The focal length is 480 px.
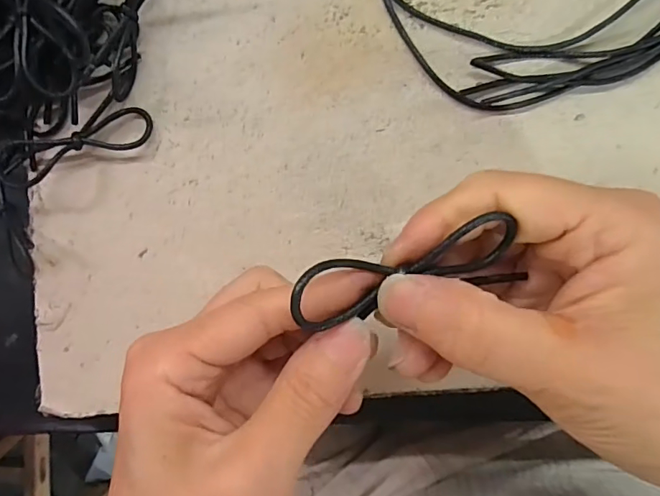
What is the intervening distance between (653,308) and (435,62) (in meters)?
0.135

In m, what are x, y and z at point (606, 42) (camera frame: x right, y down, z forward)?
(0.121, -0.092, 0.219)

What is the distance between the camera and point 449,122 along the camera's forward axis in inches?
8.78

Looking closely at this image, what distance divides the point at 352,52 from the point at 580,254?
0.434ft

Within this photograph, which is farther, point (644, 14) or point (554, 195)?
point (644, 14)

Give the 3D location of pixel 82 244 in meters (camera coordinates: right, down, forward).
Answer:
(-0.120, -0.002, 0.222)

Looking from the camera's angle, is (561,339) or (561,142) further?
(561,142)

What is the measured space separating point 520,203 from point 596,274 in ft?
0.089

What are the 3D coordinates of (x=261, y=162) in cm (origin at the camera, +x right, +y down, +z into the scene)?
(-3.3, -4.1, 22.2)

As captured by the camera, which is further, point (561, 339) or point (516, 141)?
point (516, 141)

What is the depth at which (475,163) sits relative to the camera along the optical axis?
225mm

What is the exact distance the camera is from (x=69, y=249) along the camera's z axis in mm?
222

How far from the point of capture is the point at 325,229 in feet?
0.740

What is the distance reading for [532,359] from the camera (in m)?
0.136

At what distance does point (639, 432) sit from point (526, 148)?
12.5 cm

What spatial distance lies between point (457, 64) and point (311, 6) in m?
0.073

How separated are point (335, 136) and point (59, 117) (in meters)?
0.135

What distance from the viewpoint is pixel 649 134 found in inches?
8.89

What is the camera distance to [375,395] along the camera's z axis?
0.232 meters

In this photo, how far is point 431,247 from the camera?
0.152m

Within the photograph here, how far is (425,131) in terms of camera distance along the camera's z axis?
0.223m
